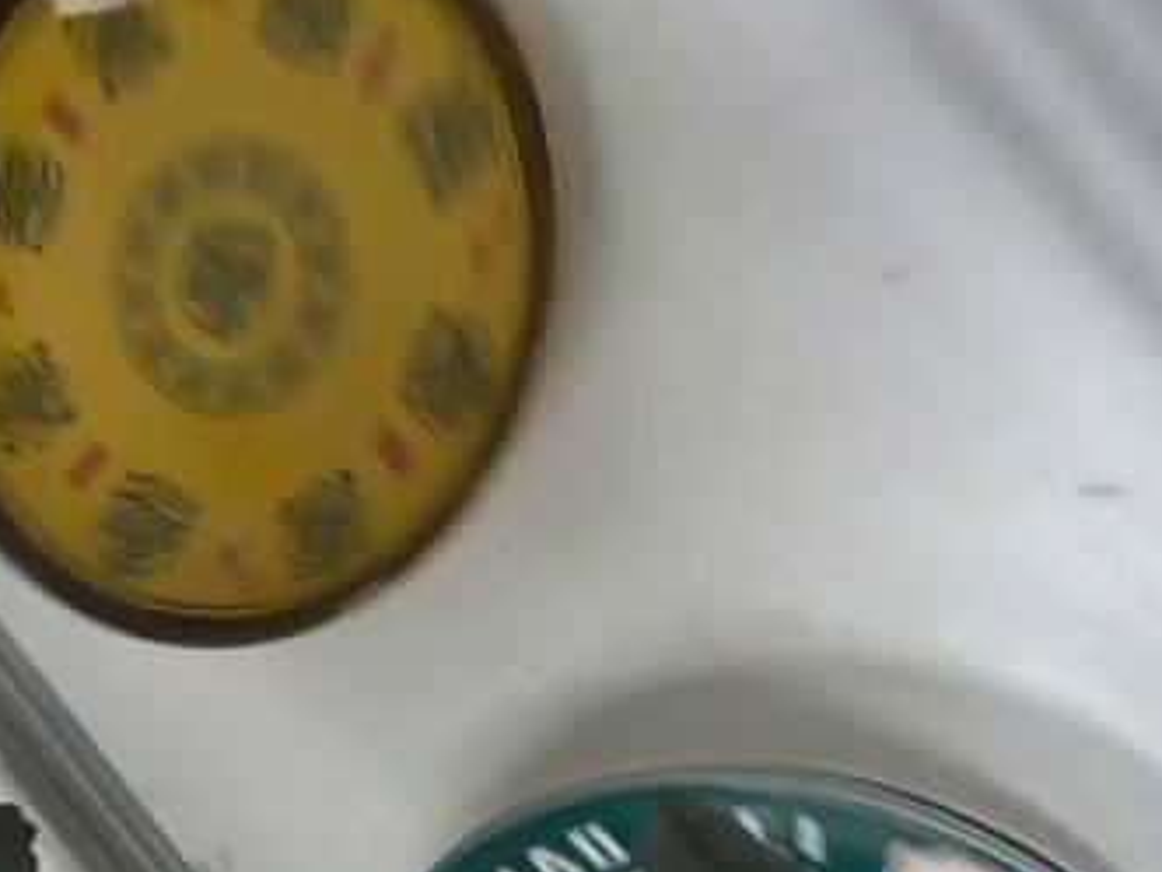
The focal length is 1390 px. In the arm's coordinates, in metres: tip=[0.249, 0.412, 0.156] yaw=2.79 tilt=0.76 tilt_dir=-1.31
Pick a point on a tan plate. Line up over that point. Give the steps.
Tan plate: at (218, 215)
Where the gripper would land: (699, 576)
Gap right in the picture: about -0.101 m
Gap up in the picture: about 0.067 m
Picture right, in the arm's axes = (cos(yaw), sin(yaw)) = (cos(2.79), sin(2.79)) = (-0.939, 0.344)
Picture up, in the arm's axes = (-sin(yaw), cos(yaw)) = (-0.344, -0.939)
Move = gap right * picture right + gap up * picture up = -0.101 * (-0.939, 0.344) + 0.067 * (-0.344, -0.939) = (0.072, -0.098) m
Target = tip + move = (0.249, 0.412) + (0.072, -0.098) = (0.321, 0.314) m
Length of the move = sqrt(0.072^2 + (-0.098)^2) = 0.122 m
Lined up before moving (within 0.02 m)? 0.122 >= 0.02, so no
